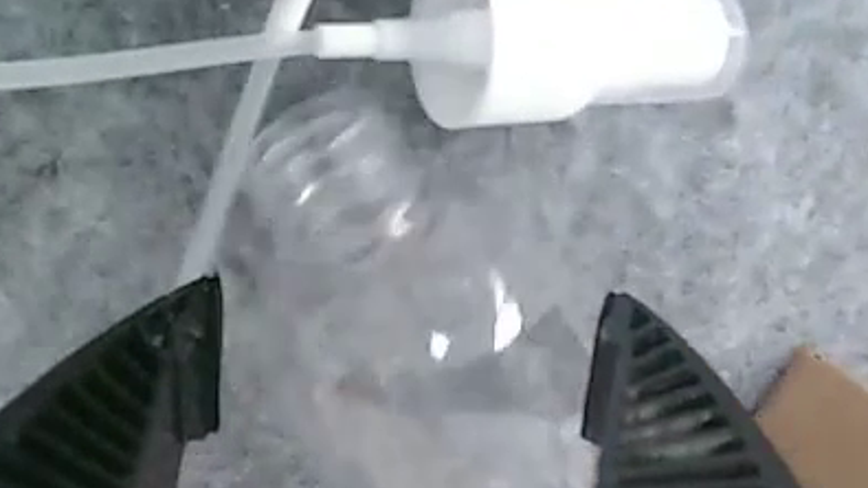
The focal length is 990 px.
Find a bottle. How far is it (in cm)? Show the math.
Position in the image: (416, 348)
Edges: (310, 453), (547, 270)
Apparent span = sqrt((547 - 310)^2 + (453 - 270)^2) = 299 px
Actual span ≈ 4.9 cm
Distance = focal length * actual span / apparent span = 990 * 4.9 / 299 = 16.2 cm
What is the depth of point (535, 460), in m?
0.175
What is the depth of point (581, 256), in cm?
16.3
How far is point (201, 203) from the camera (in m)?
0.143
